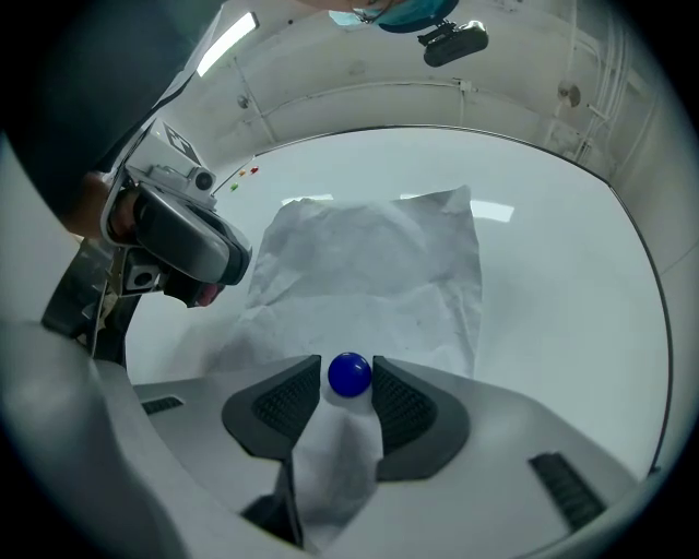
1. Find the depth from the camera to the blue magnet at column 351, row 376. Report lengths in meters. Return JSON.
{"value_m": 0.098}
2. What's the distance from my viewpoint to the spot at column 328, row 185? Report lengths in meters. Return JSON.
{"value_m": 0.234}
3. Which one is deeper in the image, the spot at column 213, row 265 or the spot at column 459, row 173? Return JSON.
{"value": "spot at column 459, row 173"}
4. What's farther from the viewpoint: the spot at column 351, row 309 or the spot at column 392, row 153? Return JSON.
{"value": "spot at column 392, row 153"}
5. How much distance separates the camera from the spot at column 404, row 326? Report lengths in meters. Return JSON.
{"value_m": 0.116}
